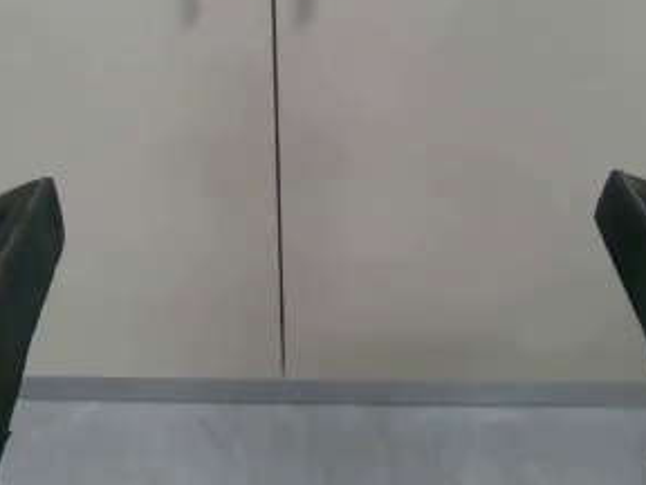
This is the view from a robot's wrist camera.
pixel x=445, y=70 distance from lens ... 55.1 centimetres
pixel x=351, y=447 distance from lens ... 84.2 centimetres
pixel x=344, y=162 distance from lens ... 60.2 centimetres
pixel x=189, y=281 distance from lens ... 68.6 centimetres
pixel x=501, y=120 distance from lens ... 58.0 centimetres
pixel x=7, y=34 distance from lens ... 52.1 centimetres
